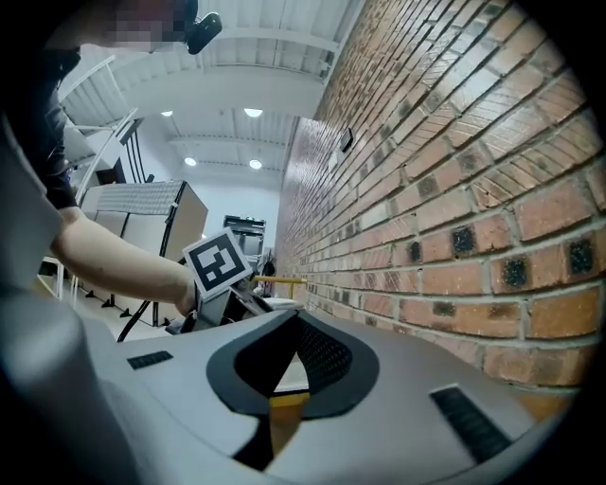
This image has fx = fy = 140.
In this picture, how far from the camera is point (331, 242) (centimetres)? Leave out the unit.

64.3

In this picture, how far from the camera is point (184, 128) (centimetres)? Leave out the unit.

362.4

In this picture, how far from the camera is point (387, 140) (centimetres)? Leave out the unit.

32.4

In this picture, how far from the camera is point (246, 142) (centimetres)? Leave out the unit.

466.9

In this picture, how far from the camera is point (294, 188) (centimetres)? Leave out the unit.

218.7

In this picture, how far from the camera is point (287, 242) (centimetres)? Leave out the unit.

216.0

